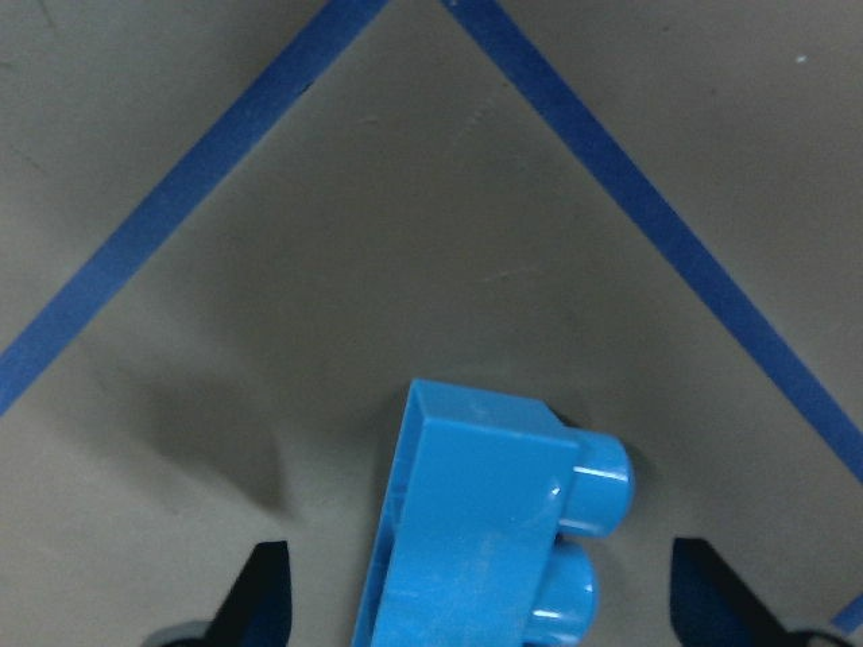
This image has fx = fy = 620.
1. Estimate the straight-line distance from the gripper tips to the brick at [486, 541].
I estimate 1.9 cm.
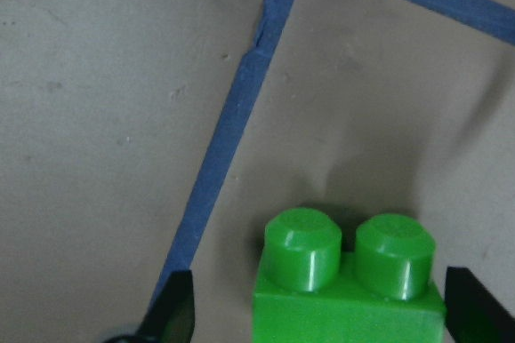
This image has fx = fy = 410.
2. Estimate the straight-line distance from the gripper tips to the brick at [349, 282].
I estimate 2.3 cm.
